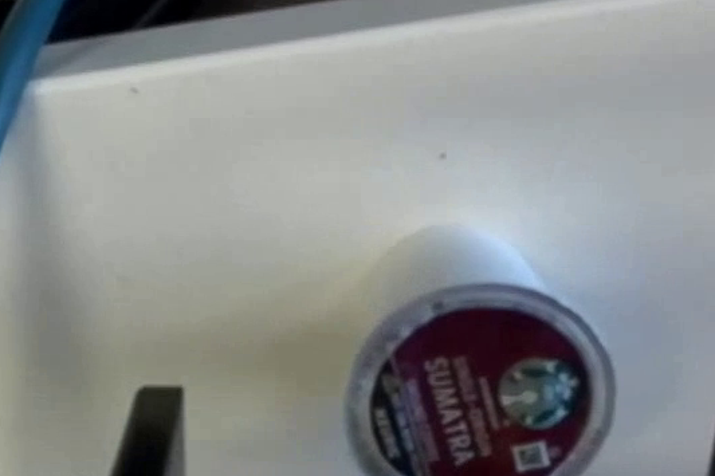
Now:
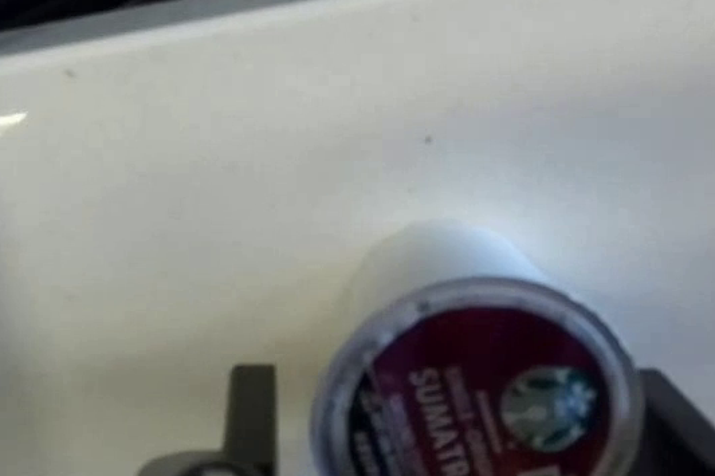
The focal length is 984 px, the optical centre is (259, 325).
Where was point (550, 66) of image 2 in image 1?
[551, 94]
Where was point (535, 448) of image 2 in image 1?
[527, 426]
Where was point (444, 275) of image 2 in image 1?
[455, 281]
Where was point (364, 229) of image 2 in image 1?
[384, 229]
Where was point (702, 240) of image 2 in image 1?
[676, 245]
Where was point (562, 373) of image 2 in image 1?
[551, 364]
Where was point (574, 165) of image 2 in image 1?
[569, 179]
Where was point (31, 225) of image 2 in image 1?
[95, 219]
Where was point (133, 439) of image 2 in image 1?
hidden
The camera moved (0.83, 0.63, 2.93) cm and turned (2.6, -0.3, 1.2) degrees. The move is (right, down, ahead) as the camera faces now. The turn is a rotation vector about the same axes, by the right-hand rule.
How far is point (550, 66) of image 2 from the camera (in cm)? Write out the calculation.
Match in image 1: (551, 94)
Lens distortion: small
Corrected for the turn = (551, 94) rotated by (-2.6, 0.3, -1.2) degrees = (549, 134)
Disparity in y = 134 - 66 = 68 px
Pixels from centre = 134 - 325 = -191 px
Depth = (focal length * move down - pixels from centre * move ahead) / disparity = (984 * 0.63 - (-191) * 2.93) / 68 = (619.92 - (-559.63)) / 68 = 1179.55 / 68 = 17.3 cm
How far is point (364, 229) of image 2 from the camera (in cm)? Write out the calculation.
Match in image 1: (384, 229)
Lens distortion: small
Corrected for the turn = (384, 229) rotated by (-2.6, 0.3, -1.2) degrees = (387, 271)
Disparity in y = 271 - 229 = 42 px
Pixels from centre = 271 - 325 = -54 px
Depth = (focal length * move down - pixels from centre * move ahead) / disparity = (984 * 0.63 - (-54) * 2.93) / 42 = (619.92 - (-158.22)) / 42 = 778.14 / 42 = 18.5 cm
